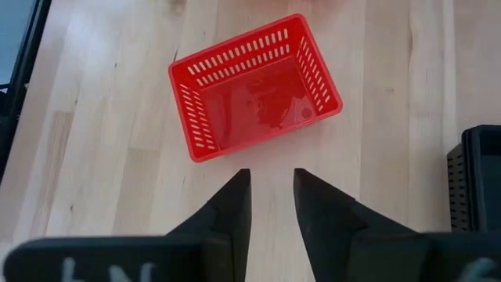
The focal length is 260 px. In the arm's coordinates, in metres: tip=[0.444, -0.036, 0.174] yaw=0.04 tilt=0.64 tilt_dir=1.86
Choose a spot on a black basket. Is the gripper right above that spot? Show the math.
Black basket: at (473, 159)
Spot straight below the gripper: (288, 199)
Gap right in the image ≈ 0.152 m
Gap up in the image ≈ 0.028 m
Image right, in the arm's axes = (cos(yaw), sin(yaw)) = (cos(0.04), sin(0.04)) = (0.999, 0.040)
Image up, in the arm's axes = (-sin(yaw), cos(yaw)) = (-0.040, 0.999)
Move = gap right × image right + gap up × image up = 0.152 × (0.999, 0.040) + 0.028 × (-0.040, 0.999) = (0.151, 0.034) m
New position = tip + move = (0.444, -0.036) + (0.151, 0.034) = (0.595, -0.002) m
Length of the move = √(0.151² + 0.034²) = 0.155 m
Lined up (within 0.02 m)? 0.155 ≥ 0.02, so no
